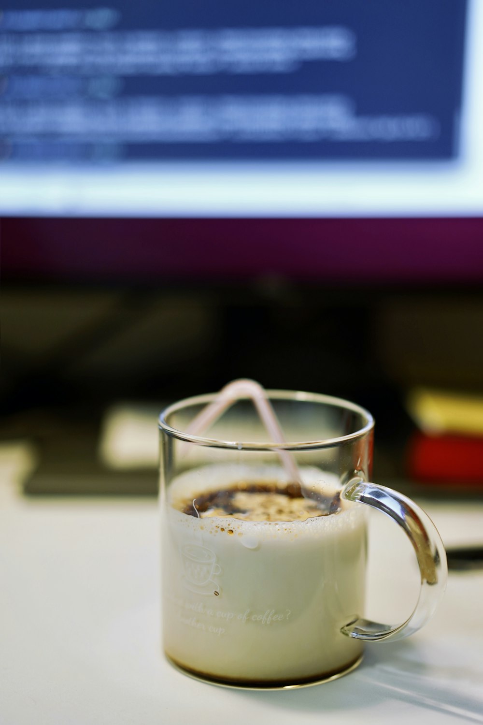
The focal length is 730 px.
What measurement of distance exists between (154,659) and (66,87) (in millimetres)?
364

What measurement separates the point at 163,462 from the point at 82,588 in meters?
0.09

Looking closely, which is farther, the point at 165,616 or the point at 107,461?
the point at 107,461

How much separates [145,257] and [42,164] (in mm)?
92

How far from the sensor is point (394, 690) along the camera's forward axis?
27cm

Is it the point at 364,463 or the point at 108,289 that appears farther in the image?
the point at 108,289

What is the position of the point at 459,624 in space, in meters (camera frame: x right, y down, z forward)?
(0.09, 0.11, 0.32)

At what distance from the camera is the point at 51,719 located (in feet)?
0.81

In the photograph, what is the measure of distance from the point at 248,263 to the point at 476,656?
1.01 feet

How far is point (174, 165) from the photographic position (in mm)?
487

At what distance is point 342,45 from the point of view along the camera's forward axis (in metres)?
0.47

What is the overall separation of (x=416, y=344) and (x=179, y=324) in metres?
0.22

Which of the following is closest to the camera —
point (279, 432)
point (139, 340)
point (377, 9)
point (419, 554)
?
point (419, 554)

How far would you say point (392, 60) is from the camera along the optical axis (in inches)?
18.6

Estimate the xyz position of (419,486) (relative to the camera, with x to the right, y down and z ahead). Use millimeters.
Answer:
(110, 77, 449)

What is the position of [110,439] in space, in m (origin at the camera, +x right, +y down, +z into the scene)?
(-0.09, 0.05, 0.52)

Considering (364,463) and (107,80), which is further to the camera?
(107,80)

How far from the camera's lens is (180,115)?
48 cm

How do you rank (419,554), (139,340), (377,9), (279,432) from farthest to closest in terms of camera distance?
1. (139,340)
2. (377,9)
3. (279,432)
4. (419,554)

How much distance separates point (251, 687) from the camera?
265mm

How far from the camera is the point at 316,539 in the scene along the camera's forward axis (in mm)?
260

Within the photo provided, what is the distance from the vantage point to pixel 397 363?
635 millimetres

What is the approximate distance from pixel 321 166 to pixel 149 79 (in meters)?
0.13
